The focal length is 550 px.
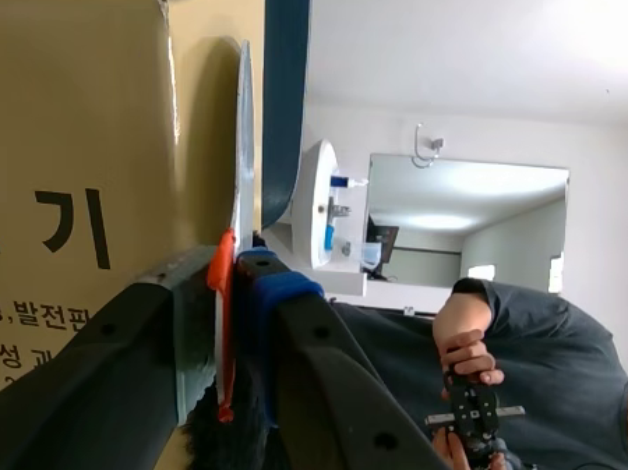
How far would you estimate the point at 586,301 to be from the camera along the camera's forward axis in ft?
8.431

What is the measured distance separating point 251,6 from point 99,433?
130mm

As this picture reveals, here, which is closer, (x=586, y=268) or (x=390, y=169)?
(x=586, y=268)

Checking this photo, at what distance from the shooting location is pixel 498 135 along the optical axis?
2.692 metres

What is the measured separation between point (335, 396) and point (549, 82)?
2512 millimetres

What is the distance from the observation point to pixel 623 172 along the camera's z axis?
8.592 ft

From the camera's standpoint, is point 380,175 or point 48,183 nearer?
point 48,183

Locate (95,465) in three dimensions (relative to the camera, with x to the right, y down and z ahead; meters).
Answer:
(-0.030, 0.031, 0.071)

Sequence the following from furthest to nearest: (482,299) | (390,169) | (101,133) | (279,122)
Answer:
(390,169), (482,299), (279,122), (101,133)

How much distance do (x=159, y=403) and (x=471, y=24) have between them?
2.072 meters

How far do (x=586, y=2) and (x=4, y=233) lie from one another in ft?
6.556

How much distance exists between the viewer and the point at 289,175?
24.83 inches

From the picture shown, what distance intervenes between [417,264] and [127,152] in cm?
327.9

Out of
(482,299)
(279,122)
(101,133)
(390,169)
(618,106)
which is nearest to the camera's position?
(101,133)

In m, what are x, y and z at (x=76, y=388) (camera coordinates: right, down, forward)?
(-0.031, 0.020, 0.069)

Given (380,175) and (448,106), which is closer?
(448,106)

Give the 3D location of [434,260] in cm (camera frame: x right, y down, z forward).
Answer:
(71.8, 15.3, 331.0)

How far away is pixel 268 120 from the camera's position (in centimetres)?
59.2

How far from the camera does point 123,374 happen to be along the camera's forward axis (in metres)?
0.078

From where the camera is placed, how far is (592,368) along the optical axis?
1026 millimetres

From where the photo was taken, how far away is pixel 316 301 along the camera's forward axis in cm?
10.1

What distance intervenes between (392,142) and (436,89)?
1.161 feet

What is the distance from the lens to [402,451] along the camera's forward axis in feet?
0.212
